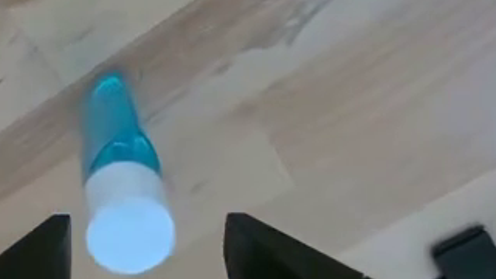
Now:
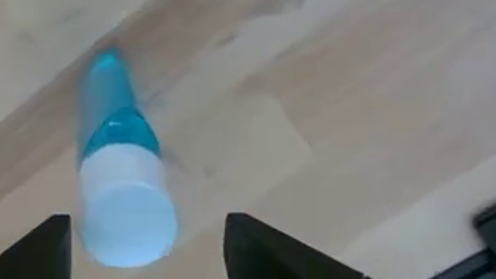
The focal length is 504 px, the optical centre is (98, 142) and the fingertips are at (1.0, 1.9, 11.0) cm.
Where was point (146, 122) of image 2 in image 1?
[149, 142]
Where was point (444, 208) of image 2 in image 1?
[406, 237]
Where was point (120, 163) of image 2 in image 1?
[123, 179]
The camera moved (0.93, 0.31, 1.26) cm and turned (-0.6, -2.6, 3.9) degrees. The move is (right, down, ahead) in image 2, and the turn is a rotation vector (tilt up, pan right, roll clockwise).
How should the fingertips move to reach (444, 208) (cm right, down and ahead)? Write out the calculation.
Match in image 1: (406, 237)
Lens distortion: small
With the camera's turn undone = (406, 237) rotated by (0.6, 2.6, -3.9) degrees = (444, 212)
Disparity in y = 212 - 208 = 4 px, too small to triangulate
Depth ~ 22.4 cm
Right of the camera ~ 15.6 cm
Down from the camera ~ 3.0 cm
Offset = (right, down, depth) - fingertips = (15.6, 3.0, 22.4) - (1.0, 1.9, 11.0) = (14.6, 1.1, 11.4) cm
If I closed now, would that point be between the fingertips? no
